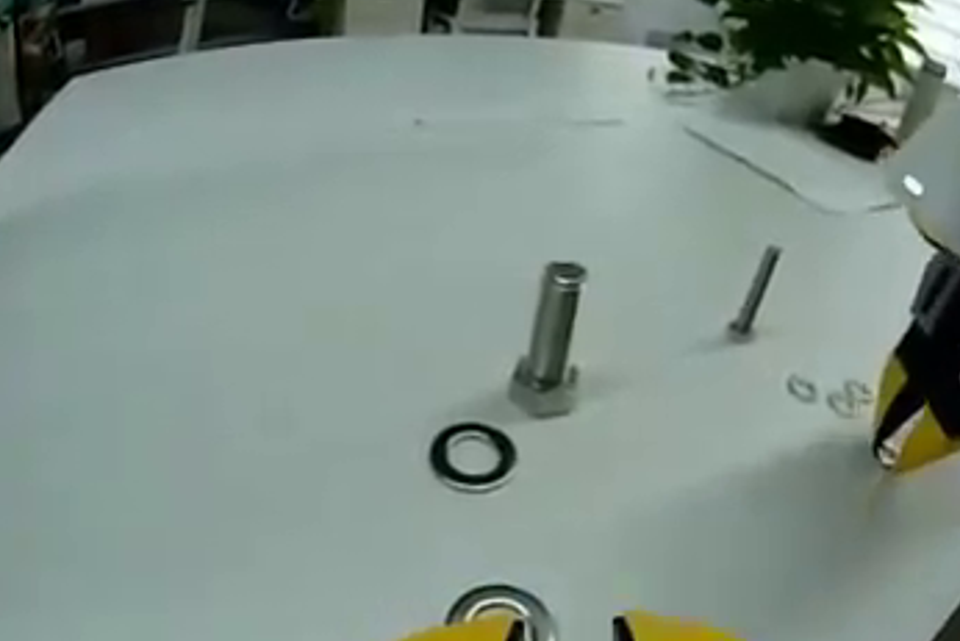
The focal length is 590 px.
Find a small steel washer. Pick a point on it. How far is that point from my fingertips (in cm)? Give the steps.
Where the fingertips would meet: at (543, 585), depth: about 12.4 cm
Small steel washer: at (473, 481), depth: about 23.1 cm
Ahead = object depth - fingertip depth = 23.1 - 12.4 = 10.7 cm
Right of the fingertips: about -3.0 cm
Down from the fingertips: about -0.1 cm
Total distance = sqrt(ahead^2 + right^2 + down^2) = sqrt(10.7^2 + (-3.0)^2 + (-0.1)^2) = 11.1 cm
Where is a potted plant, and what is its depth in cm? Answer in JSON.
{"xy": [811, 31], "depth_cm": 80.6}
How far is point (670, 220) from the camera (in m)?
0.46
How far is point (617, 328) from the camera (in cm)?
33.2
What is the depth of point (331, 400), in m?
0.25
